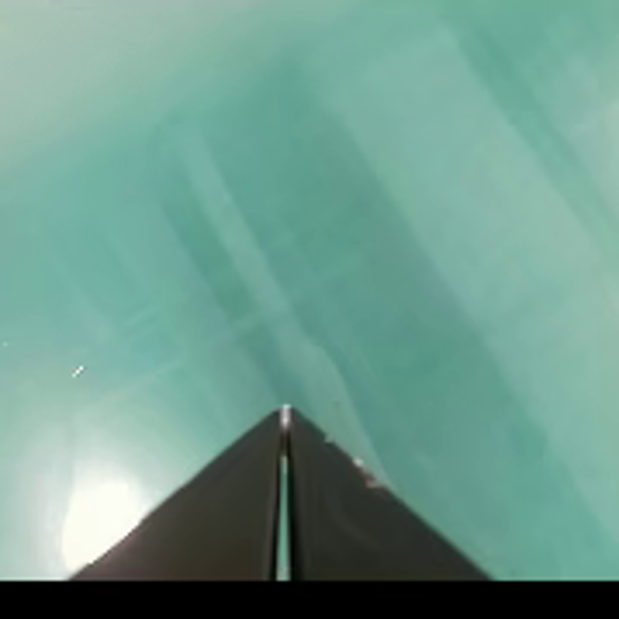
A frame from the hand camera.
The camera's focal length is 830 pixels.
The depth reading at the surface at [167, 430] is 46.9 cm.
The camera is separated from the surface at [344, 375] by 47.8 cm.
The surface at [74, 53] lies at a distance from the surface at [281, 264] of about 19.3 cm.
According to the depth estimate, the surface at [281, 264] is 49.5 cm from the camera.
